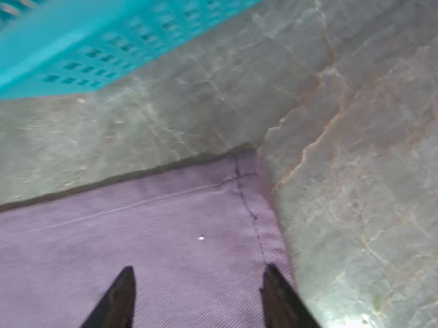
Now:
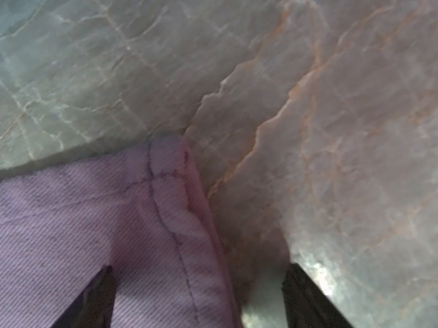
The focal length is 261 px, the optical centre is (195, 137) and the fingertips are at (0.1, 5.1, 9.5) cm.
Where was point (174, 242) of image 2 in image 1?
[252, 218]
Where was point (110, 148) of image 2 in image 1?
[209, 159]
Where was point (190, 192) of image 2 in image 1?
[263, 185]
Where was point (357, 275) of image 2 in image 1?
[376, 251]
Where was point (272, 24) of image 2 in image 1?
[312, 86]
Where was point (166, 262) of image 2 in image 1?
[245, 232]
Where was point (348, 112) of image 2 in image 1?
[364, 140]
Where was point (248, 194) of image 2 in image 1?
[298, 192]
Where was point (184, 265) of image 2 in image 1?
[258, 234]
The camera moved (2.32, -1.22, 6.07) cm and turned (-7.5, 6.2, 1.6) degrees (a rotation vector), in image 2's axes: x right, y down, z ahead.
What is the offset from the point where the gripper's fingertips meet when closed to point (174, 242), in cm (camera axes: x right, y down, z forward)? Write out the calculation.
Same point in image 1: (252, 218)
Lens distortion: small
Without the rotation = (252, 218) rotated by (7.5, -6.2, -1.6) degrees = (223, 180)
Shift in y = 180 - 242 = -62 px
Pixels from centre = 180 - 137 = 43 px
Depth = (focal length * move down - pixels from centre * move ahead) / shift = (261 * (-1.22) - 43 * 6.07) / (-62) = (-318.42 - 261.01) / (-62) = -579.43 / (-62) = 9.3 cm
Right of the camera ≈ -0.8 cm
Down from the camera ≈ 3.5 cm
Offset = (right, down, depth) - fingertips = (-0.8, 3.5, 9.3) - (0.1, 5.1, 9.5) = (-0.9, -1.6, -0.2) cm
Between the fingers? maybe
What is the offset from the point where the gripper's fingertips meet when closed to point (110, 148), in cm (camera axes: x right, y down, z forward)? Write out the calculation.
Same point in image 1: (209, 159)
Lens distortion: small
Without the rotation = (209, 159) rotated by (7.5, -6.2, -1.6) degrees = (181, 125)
Shift in x = 181 - 110 = 71 px
Pixels from centre = 181 - 195 = -14 px
Depth = (focal length * move right - pixels from centre * move ahead) / shift = (261 * 2.32 - (-14) * 6.07) / 71 = (605.52 - (-84.98)) / 71 = 690.5 / 71 = 9.7 cm
Right of the camera = (x - centre x) * depth / focal length = (110 - 195) * 9.7 / 261 = -3.2 cm
Down from the camera = (y - centre y) * depth / focal length = (148 - 137) * 9.7 / 261 = 0.4 cm
Offset = (right, down, depth) - fingertips = (-3.2, 0.4, 9.7) - (0.1, 5.1, 9.5) = (-3.3, -4.7, 0.2) cm
Between the fingers? no
